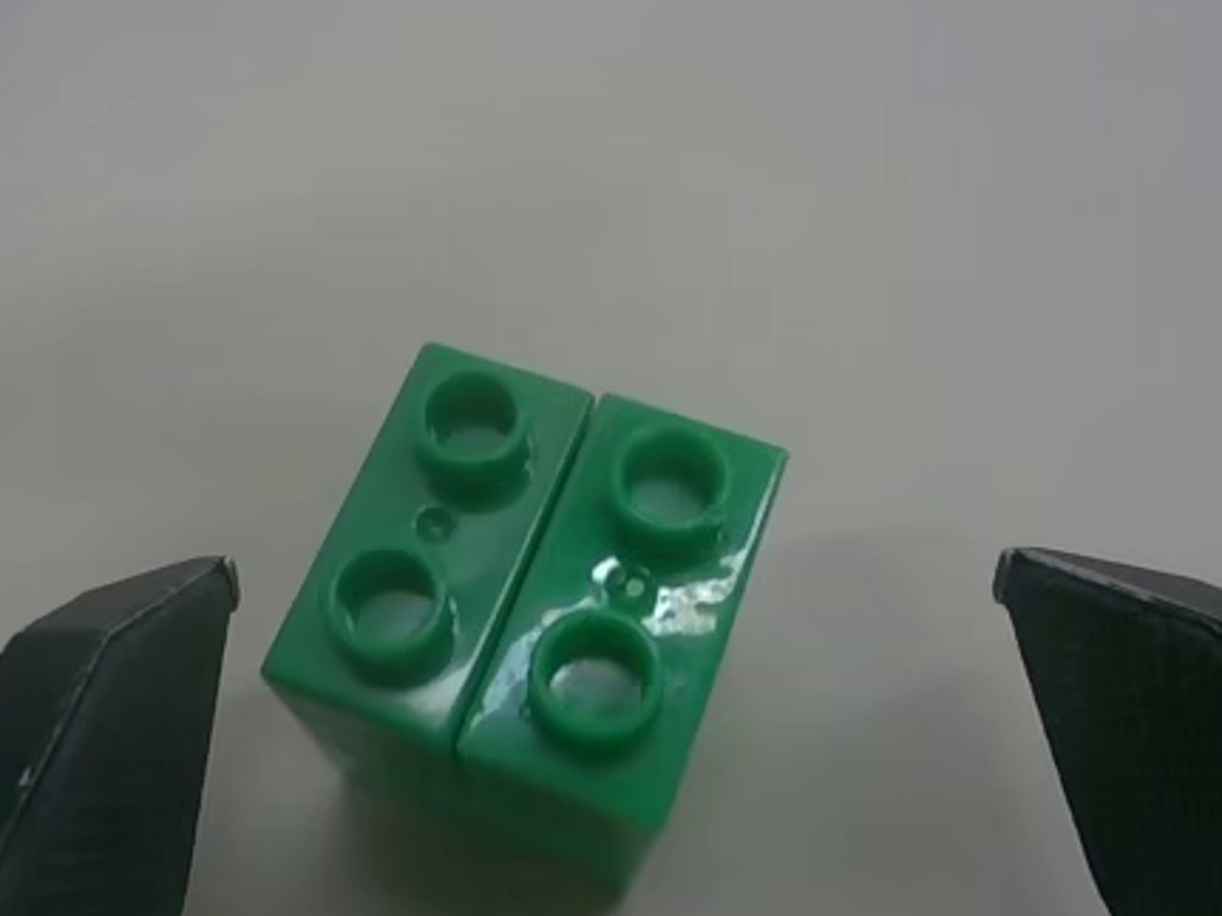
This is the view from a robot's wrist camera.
Not the length, the width: how wide is the green brick near (574, 744)?
Answer:
1.6 centimeters
How far does the green brick near (574, 744) lie from the point of view of this shot?
[A] 8.1 centimeters
[B] 1.3 centimeters
[C] 4.4 centimeters
[D] 2.4 centimeters
Answer:
[A] 8.1 centimeters
Give an estimate of the overall length of the green brick near (574, 744).
[A] 3.8 centimeters
[B] 1.4 centimeters
[C] 2.3 centimeters
[D] 6.2 centimeters
Answer:
[A] 3.8 centimeters
